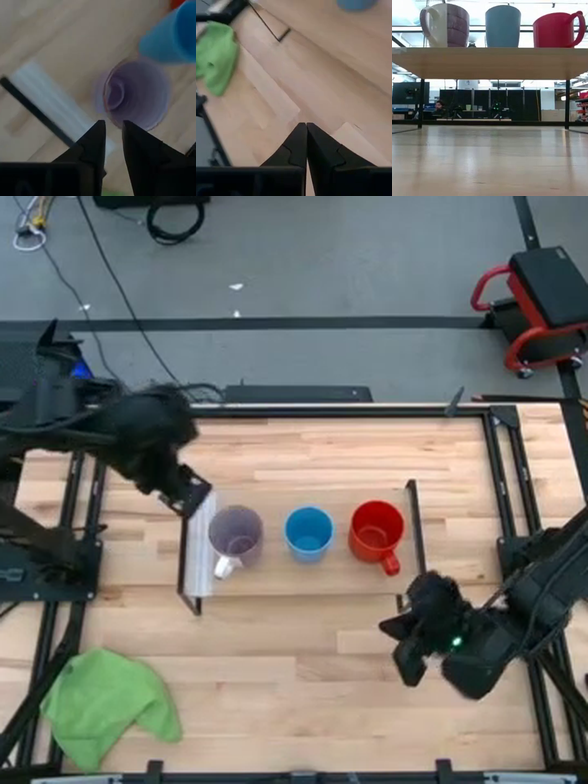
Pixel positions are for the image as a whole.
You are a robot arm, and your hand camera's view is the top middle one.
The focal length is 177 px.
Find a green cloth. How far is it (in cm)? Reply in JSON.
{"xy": [212, 54], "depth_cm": 47.0}
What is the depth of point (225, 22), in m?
0.556
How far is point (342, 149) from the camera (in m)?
0.071
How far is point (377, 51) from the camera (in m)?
0.174
